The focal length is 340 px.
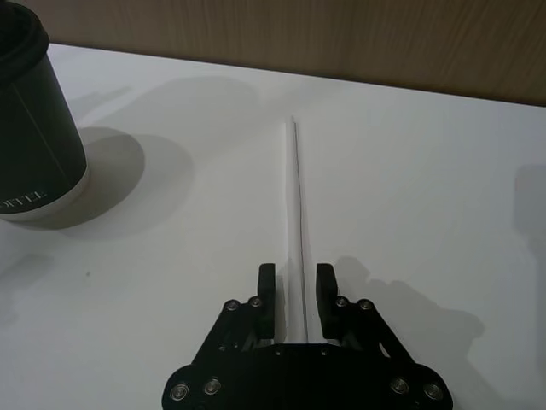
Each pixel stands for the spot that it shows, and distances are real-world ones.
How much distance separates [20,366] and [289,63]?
11.49 inches

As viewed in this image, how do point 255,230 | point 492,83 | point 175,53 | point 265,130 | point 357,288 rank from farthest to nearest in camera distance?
point 175,53 → point 492,83 → point 265,130 → point 255,230 → point 357,288

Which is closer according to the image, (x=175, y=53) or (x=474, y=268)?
(x=474, y=268)

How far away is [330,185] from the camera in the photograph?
22.9cm

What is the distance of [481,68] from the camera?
0.280 metres

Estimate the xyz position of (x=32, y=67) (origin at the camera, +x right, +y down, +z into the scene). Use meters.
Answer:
(-0.109, -0.062, 0.149)

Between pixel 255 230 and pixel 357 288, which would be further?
pixel 255 230

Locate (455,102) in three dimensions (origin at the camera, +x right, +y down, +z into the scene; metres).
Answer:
(0.159, -0.090, 0.291)

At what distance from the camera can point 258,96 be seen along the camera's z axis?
29.0 cm

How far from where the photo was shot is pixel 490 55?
0.888 feet

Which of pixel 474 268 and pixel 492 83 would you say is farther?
pixel 492 83

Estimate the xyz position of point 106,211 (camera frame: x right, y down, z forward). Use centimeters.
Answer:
(-10.6, 0.4, 21.0)

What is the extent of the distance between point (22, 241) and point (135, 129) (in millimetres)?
111

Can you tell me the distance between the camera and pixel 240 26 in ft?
0.967

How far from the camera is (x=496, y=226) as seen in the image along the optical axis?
21.3cm

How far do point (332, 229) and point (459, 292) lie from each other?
7.8 centimetres

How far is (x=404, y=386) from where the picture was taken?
10.0cm

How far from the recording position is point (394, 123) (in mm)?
272

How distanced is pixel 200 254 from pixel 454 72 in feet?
0.858

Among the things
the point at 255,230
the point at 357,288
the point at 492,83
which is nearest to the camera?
the point at 357,288

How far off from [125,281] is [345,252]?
0.125m

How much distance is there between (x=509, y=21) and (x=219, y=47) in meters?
0.237

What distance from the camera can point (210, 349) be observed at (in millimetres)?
128
